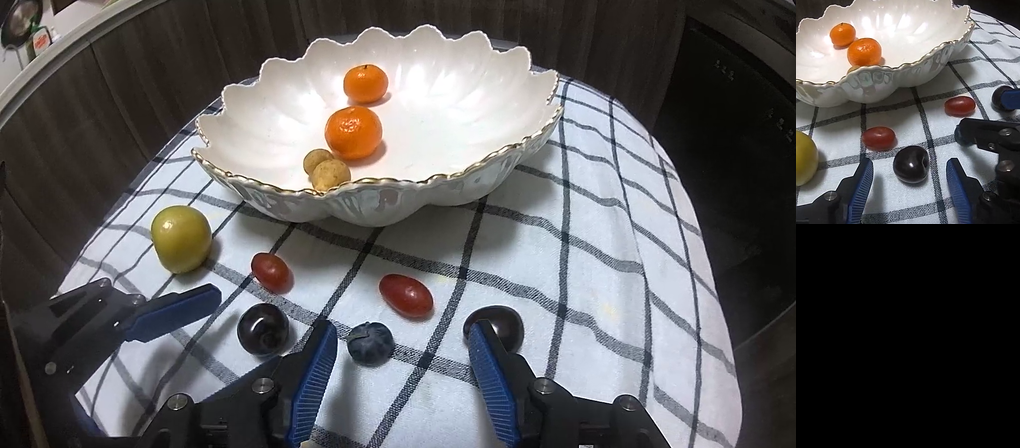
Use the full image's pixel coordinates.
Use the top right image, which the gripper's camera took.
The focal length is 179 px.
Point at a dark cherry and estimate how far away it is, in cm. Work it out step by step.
Location: (911, 164)
Opposite edges: (911, 145), (911, 183)
Apparent size = 183 - 145 = 38 px
Real size ≈ 2.7 cm
Depth = focal length · real size / apparent size = 179 · 2.7 / 38 = 12.7 cm
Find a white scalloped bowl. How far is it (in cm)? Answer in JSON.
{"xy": [818, 64], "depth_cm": 24.7}
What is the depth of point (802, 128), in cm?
17.7
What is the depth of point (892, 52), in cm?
24.5
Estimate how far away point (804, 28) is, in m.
0.25
